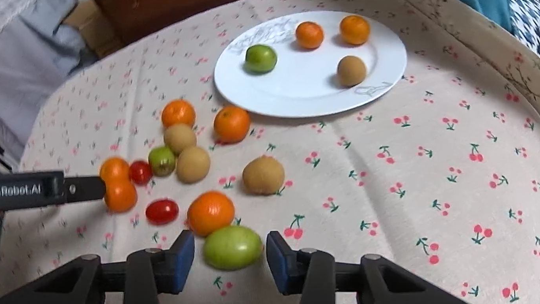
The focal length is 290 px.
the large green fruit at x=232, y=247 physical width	0.038 m
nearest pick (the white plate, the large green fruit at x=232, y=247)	The large green fruit
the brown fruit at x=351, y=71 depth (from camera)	0.227 m
